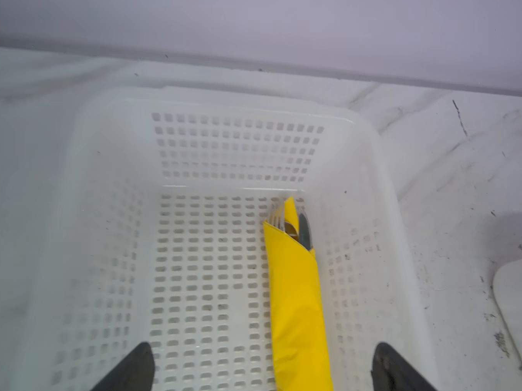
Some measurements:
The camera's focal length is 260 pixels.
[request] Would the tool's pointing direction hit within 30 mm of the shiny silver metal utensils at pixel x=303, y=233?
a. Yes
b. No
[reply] b
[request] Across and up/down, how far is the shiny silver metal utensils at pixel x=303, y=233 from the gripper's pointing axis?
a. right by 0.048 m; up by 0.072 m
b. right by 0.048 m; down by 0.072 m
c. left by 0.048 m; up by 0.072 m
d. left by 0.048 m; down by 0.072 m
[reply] b
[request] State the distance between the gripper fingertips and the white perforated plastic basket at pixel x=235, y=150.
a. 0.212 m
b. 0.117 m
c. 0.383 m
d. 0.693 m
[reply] a
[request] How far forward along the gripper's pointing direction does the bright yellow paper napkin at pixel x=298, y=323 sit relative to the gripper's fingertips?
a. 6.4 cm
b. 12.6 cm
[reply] b
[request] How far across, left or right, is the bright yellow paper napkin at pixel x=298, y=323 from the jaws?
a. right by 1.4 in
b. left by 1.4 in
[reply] a
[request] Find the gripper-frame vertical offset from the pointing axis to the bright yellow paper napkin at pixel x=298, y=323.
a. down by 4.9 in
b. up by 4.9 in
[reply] a
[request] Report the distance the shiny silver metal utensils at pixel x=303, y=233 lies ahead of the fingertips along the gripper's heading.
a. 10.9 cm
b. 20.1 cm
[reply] b
